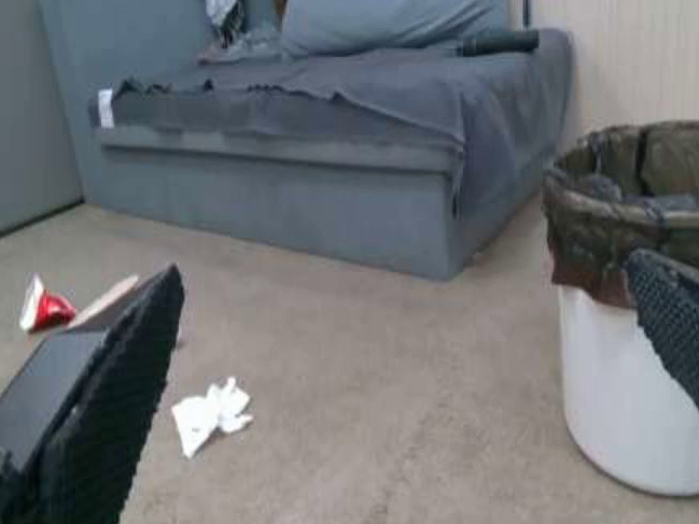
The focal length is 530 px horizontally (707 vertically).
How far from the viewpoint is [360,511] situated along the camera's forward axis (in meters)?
0.580

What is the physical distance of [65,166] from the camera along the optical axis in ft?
5.675

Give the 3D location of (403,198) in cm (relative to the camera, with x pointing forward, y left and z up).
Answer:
(102.4, -10.4, 9.3)

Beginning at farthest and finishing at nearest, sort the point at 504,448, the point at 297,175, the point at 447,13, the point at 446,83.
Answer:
the point at 447,13, the point at 297,175, the point at 446,83, the point at 504,448

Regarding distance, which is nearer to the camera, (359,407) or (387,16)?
(359,407)

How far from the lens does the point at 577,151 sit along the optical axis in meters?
0.631

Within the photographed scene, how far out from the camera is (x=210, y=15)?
6.223ft

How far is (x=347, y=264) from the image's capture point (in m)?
1.147

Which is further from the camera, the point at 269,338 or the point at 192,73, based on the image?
the point at 192,73

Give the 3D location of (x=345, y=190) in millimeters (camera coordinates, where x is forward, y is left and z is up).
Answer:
(1105, 9, 112)

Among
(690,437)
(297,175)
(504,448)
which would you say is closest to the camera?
(690,437)

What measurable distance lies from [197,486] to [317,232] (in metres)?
0.610

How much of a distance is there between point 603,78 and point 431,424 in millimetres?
1129

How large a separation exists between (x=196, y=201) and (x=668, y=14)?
50.88 inches

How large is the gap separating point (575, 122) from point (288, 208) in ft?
2.949

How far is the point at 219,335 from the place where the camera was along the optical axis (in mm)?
944

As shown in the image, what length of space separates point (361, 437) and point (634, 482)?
0.314 m

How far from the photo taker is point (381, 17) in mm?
1442

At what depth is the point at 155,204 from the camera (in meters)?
1.561

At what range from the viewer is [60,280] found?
127.2 cm

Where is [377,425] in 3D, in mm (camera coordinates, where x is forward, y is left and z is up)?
(694, -37, -161)

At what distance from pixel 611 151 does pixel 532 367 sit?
253mm

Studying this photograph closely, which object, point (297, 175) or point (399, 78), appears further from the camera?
point (297, 175)
